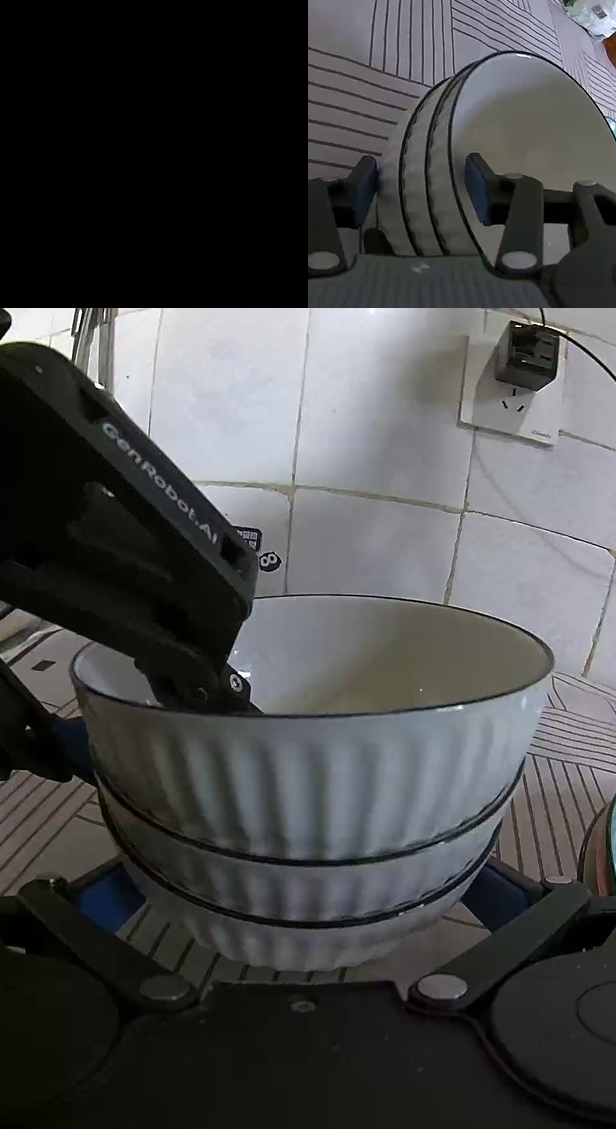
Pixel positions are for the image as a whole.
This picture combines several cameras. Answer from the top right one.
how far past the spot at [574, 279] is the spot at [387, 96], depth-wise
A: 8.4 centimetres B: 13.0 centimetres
B
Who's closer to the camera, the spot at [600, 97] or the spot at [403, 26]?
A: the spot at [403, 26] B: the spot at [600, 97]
A
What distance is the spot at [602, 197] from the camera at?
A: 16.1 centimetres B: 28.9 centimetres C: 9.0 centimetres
C
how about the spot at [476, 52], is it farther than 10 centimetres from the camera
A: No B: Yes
B
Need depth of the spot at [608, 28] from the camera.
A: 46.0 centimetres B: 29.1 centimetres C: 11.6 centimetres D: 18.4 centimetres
A
